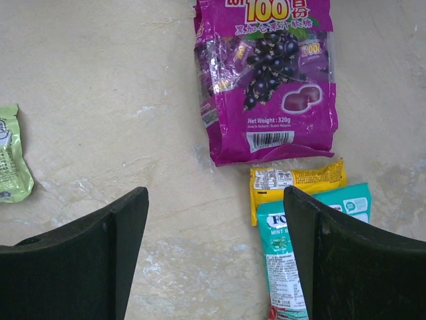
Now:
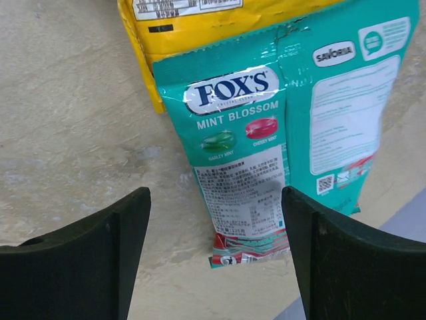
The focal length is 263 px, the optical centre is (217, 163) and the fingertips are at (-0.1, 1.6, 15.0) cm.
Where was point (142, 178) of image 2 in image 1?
[234, 261]
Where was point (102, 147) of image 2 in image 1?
[220, 240]
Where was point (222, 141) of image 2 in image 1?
[281, 242]
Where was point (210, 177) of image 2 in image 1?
[273, 261]
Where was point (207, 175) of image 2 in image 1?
[272, 259]
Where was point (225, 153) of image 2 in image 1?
[282, 248]
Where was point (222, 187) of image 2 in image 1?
[279, 268]
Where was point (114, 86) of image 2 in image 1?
[233, 212]
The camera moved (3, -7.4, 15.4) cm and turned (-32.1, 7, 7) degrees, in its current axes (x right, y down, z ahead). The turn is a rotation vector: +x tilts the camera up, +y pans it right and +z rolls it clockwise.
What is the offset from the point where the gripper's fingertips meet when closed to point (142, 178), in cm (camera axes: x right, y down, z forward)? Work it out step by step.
In image 1: (234, 261)
Lens distortion: small
With the camera's turn undone = (234, 261) rotated by (32.1, -7, -7) degrees = (203, 108)
Parallax in y = 108 - 178 = -70 px
Pixels from centre = 108 - 163 = -55 px
Depth = (focal length · move down - pixels from centre · move ahead) / parallax = (263 · (-7.4) - (-55) · 15.4) / (-70) = (-1946.2 - (-847)) / (-70) = -1099.2 / (-70) = 15.7 cm
Right of the camera = (x - centre x) · depth / focal length = (142 - 217) · 15.7 / 263 = -4.5 cm
Down from the camera = (y - centre y) · depth / focal length = (178 - 163) · 15.7 / 263 = 0.9 cm
Offset = (right, down, depth) - fingertips = (-4.5, 0.9, 15.7) - (-0.1, 1.6, 15.0) = (-4.4, -0.7, 0.7) cm
Is that point where the fingertips would close? maybe
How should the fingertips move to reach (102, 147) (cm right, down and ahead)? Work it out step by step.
In image 1: (220, 240)
Lens distortion: small
With the camera's turn undone = (220, 240) rotated by (32.1, -7, -7) degrees = (187, 90)
Parallax in x = 187 - 102 = 85 px
Pixels from centre = 187 - 217 = -30 px
Depth = (focal length · move right - pixels from centre · move ahead) / parallax = (263 · 3 - (-30) · 15.4) / 85 = (789 - (-462)) / 85 = 1251 / 85 = 14.7 cm
Right of the camera = (x - centre x) · depth / focal length = (102 - 217) · 14.7 / 263 = -6.4 cm
Down from the camera = (y - centre y) · depth / focal length = (147 - 163) · 14.7 / 263 = -0.9 cm
Offset = (right, down, depth) - fingertips = (-6.4, -0.9, 14.7) - (-0.1, 1.6, 15.0) = (-6.3, -2.5, -0.3) cm
Is that point where the fingertips would close? no
